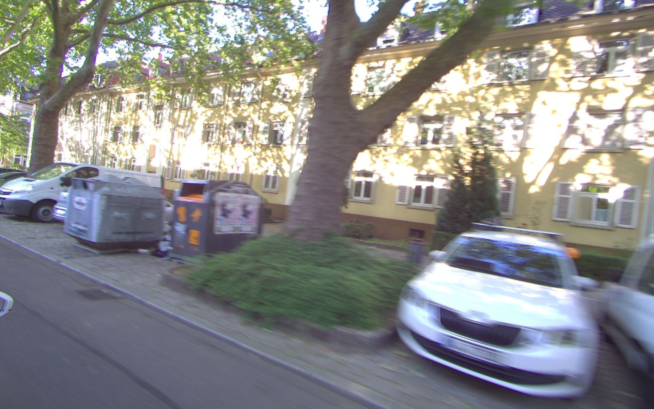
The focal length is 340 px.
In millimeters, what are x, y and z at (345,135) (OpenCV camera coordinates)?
(314, -1379, 6203)

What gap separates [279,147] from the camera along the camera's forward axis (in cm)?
2216

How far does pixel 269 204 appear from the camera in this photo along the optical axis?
876 inches

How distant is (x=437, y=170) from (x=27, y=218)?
16499 mm

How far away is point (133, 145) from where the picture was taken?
31458mm

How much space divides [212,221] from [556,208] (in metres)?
14.0

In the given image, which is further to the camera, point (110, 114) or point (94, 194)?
point (110, 114)

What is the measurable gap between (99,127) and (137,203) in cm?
3397

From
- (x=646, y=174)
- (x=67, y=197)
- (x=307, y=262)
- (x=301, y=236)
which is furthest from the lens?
(x=646, y=174)

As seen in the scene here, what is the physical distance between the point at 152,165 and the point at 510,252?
102 ft

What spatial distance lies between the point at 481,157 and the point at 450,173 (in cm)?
127

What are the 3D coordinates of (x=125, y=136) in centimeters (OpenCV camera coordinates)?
(-1943, -714, 3223)

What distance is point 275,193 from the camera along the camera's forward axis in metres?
22.0

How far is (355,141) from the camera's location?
245 inches

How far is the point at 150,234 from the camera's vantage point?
777cm

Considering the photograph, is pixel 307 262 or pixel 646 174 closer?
pixel 307 262

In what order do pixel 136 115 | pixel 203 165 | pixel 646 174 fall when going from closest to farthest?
pixel 646 174 < pixel 203 165 < pixel 136 115

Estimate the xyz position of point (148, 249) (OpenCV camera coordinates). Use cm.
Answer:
(-428, 81, 800)

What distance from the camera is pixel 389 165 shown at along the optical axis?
59.3 feet

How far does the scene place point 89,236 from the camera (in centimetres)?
693

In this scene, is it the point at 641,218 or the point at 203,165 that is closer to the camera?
the point at 641,218

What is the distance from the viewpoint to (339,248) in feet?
20.3

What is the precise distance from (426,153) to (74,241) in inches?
581
